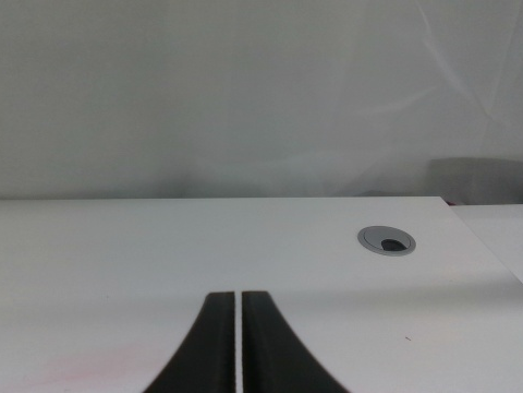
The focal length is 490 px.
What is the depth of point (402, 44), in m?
0.57
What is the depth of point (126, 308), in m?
0.41
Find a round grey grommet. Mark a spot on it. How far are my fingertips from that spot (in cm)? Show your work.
Where the fingertips would meet: pixel (249, 327), depth ≈ 11.9 cm
Round grey grommet: pixel (386, 240), depth ≈ 51.5 cm
Ahead = object depth − fingertip depth = 51.5 − 11.9 = 39.6 cm
Right of the fingertips ≈ 16.4 cm
Down from the fingertips ≈ 1.6 cm
Total distance = √(ahead² + right² + down²) = √(39.6² + 16.4² + 1.6²) = 42.9 cm
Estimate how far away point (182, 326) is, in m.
0.39
